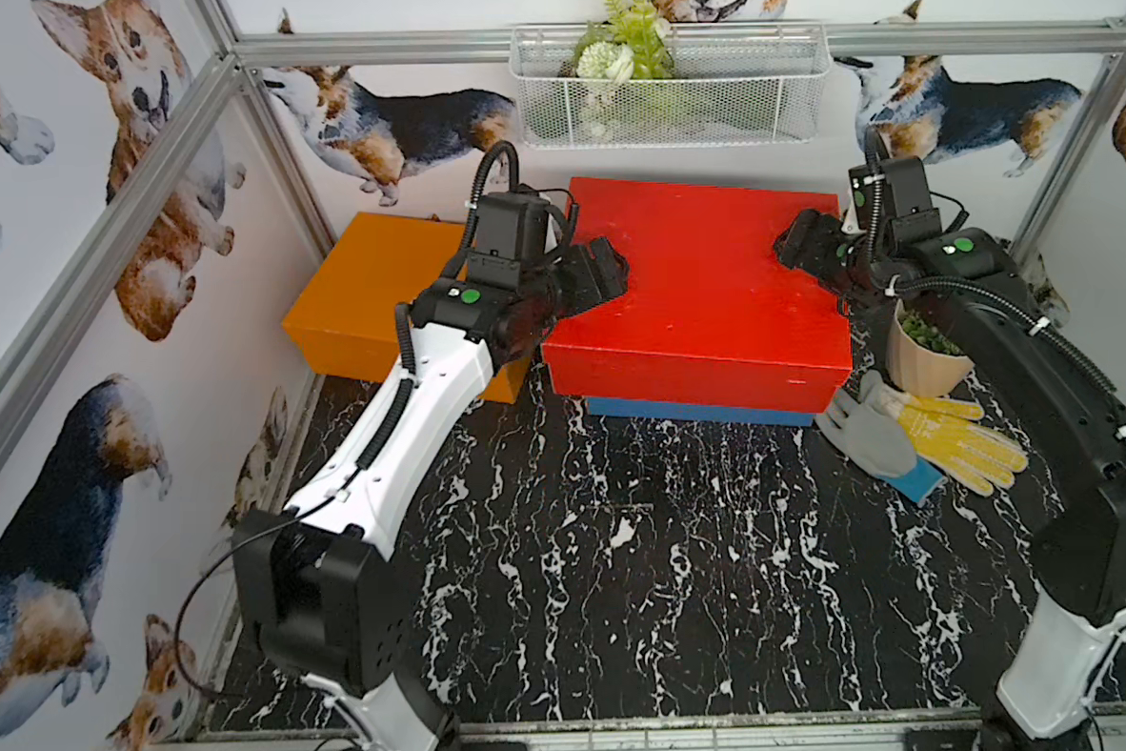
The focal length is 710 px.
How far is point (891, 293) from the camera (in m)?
0.604
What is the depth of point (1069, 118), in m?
1.061
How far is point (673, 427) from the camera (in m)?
1.040
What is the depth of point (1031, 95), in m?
1.041
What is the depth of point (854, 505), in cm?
95.9
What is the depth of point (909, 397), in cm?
105.3
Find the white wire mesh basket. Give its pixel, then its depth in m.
(759, 83), 0.857 m
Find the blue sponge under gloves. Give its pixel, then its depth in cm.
(922, 479), 97.4 cm
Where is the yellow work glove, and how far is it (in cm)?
(937, 431), 101.9 cm
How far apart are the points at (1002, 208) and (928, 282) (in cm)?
72.7
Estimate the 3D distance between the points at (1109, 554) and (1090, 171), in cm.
82.0
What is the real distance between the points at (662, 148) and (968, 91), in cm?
46.7
